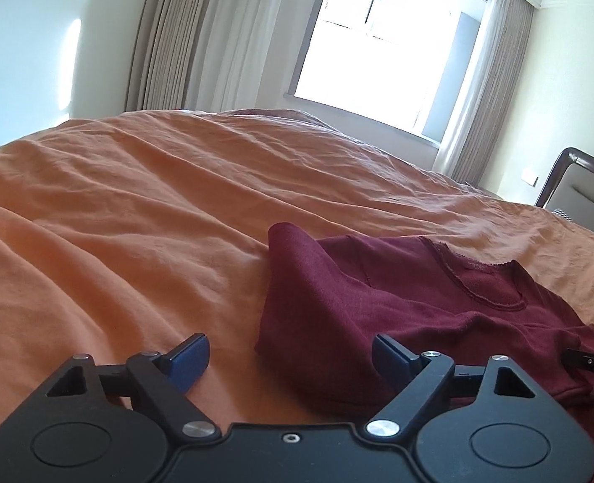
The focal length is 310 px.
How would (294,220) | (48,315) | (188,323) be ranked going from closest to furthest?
(48,315)
(188,323)
(294,220)

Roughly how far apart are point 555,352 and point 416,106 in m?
3.38

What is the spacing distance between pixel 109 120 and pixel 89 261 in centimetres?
34.1

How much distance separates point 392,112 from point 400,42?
813 millimetres

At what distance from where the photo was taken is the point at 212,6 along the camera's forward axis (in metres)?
1.92

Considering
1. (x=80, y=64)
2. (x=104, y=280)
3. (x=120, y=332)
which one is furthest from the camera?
(x=80, y=64)

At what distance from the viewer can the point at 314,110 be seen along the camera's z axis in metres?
2.49

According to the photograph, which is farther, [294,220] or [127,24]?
[127,24]

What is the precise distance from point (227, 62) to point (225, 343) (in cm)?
253.3

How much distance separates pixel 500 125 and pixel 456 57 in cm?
89.8

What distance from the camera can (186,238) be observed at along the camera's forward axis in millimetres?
241

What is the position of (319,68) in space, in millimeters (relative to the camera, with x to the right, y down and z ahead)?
(220, -1702, 2758)

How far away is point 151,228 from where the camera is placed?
0.23 meters

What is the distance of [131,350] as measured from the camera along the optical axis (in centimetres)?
12.8

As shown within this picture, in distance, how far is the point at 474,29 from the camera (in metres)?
2.33

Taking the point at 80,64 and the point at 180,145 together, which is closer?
the point at 180,145

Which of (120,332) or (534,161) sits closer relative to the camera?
(120,332)

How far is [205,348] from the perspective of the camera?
0.434 ft

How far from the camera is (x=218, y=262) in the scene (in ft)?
0.76

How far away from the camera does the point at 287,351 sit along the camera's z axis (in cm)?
16.5

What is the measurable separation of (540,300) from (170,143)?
0.57 metres

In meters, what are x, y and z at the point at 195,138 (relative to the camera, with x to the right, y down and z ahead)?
(-0.151, -0.155, 0.438)

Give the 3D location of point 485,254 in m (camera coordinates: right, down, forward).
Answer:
(0.286, 0.015, 0.418)
